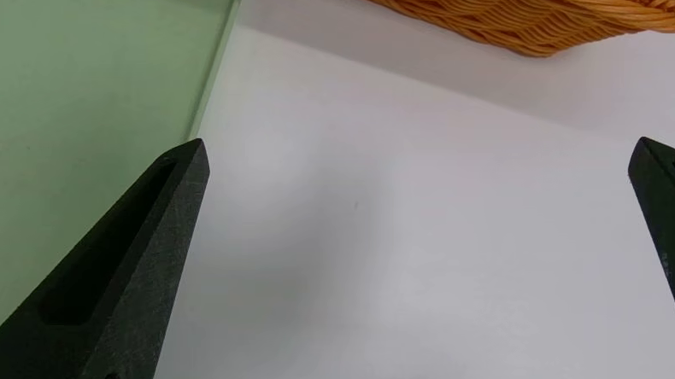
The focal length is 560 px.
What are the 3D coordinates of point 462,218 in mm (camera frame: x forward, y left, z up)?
(281, -64, -15)

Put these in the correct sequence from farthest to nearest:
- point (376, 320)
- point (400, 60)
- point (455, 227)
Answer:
point (400, 60)
point (455, 227)
point (376, 320)

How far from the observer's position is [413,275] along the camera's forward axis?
265 millimetres

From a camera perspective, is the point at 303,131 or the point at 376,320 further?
the point at 303,131

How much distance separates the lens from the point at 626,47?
0.349 meters

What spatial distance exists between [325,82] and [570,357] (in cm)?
18.5

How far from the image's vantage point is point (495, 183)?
292 mm

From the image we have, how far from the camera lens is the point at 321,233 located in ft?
0.865

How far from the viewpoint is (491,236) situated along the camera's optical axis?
28.0cm

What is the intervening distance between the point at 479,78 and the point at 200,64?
6.08 inches

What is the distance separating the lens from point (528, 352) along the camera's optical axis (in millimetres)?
262

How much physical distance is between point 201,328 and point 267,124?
0.102m

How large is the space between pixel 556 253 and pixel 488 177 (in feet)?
0.175

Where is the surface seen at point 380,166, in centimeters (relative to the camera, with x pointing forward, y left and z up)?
(28.2, -2.2, 1.2)

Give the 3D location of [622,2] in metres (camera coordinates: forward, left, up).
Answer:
(0.237, -0.127, 0.083)

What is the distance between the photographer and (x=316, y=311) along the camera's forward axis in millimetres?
250

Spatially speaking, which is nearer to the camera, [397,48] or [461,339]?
[461,339]

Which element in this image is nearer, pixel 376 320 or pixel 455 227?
pixel 376 320

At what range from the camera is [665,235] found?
99 millimetres

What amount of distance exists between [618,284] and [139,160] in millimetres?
248

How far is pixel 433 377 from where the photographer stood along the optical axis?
0.249 m

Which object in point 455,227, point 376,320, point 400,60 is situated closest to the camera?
point 376,320

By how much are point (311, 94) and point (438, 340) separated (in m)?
0.138
